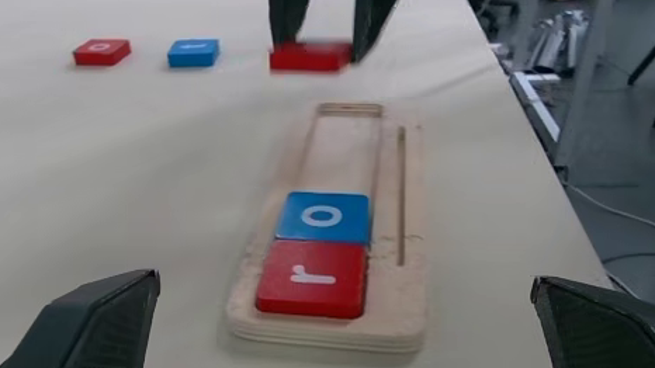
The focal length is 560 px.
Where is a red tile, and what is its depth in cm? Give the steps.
Location: (99, 51)
Edge pixels: (73, 52), (130, 52)
Apparent size = 130 - 73 = 57 px
Physical size: about 3.5 cm
Distance = focal length * physical size / apparent size = 560 * 3.5 / 57 = 34.4 cm
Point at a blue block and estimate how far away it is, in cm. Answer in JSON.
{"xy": [189, 51], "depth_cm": 32.8}
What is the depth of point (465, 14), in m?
0.39
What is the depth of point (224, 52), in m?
0.35
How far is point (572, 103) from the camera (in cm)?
128.6
